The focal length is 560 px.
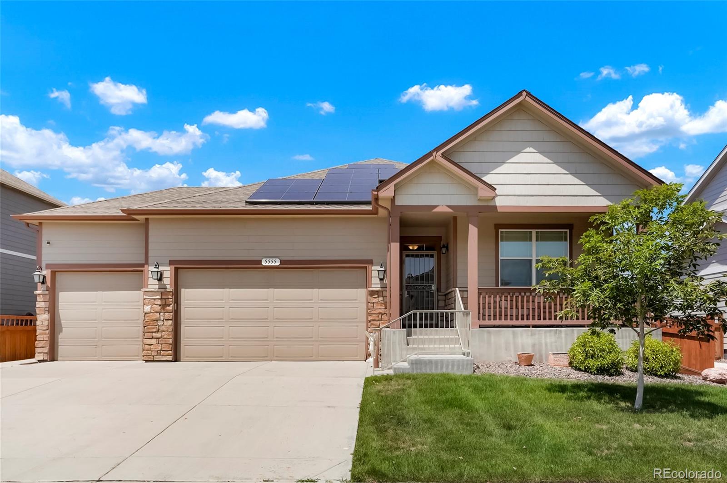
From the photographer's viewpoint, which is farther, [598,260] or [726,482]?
[598,260]

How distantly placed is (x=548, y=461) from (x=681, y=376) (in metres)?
5.93

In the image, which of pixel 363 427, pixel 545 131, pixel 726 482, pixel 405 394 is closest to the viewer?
pixel 726 482

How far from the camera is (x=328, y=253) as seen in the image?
13602 millimetres

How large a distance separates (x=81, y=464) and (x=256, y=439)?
6.40 ft

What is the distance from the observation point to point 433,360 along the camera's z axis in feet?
34.1

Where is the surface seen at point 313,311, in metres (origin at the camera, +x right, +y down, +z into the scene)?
(-1.22, 1.72, 13.59)

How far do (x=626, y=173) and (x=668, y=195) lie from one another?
513 centimetres

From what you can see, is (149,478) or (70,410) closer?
(149,478)

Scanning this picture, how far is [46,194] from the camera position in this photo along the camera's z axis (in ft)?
72.8

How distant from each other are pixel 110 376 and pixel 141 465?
18.9 feet

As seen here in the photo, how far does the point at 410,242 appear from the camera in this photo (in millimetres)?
15141

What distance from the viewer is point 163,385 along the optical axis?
10141 mm

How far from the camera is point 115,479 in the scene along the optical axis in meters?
5.65

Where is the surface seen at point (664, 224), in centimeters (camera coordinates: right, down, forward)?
(424, -24, 782)

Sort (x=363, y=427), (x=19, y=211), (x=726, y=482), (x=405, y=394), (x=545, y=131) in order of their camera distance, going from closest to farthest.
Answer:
(x=726, y=482)
(x=363, y=427)
(x=405, y=394)
(x=545, y=131)
(x=19, y=211)

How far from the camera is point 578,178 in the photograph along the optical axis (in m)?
12.8

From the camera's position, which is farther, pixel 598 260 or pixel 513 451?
pixel 598 260

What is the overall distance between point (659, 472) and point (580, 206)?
7.88 metres

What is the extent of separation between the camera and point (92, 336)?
1407 cm

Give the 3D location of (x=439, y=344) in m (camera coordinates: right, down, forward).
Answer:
(1.60, 2.16, 11.70)

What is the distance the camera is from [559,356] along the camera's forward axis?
445 inches

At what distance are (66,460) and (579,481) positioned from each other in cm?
554
